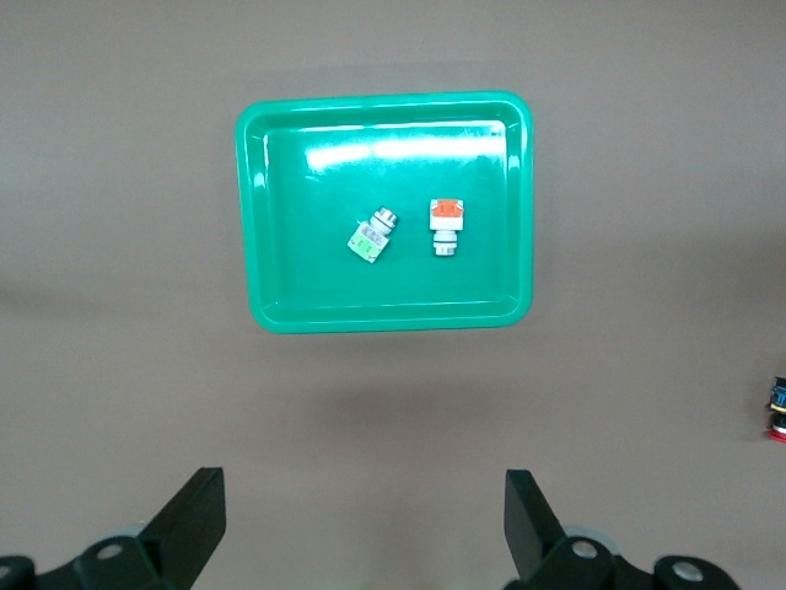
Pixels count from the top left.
Question: how wide would u say the green tray is
Answer: 0.33 m

Question: How far into the scene is the green tray, counting from the camera?
Answer: 0.56 m

